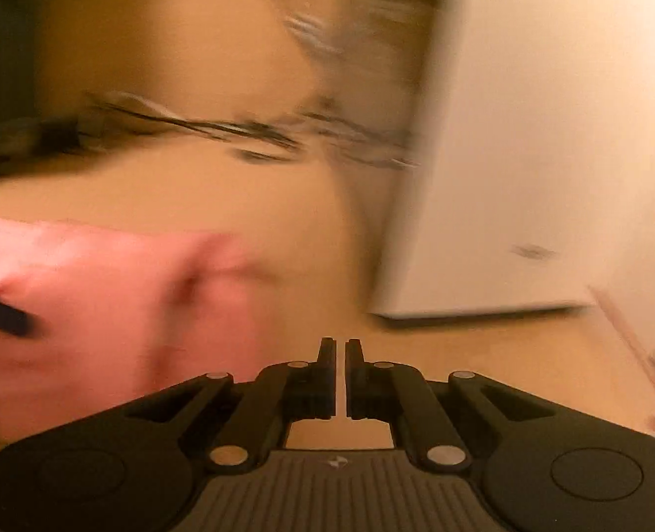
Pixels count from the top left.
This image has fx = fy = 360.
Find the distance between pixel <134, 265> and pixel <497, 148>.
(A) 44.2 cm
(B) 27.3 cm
(B) 27.3 cm
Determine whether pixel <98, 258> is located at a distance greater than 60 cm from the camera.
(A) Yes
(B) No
(B) No
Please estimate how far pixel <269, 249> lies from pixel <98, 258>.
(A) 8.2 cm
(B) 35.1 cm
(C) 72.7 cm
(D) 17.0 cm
(D) 17.0 cm
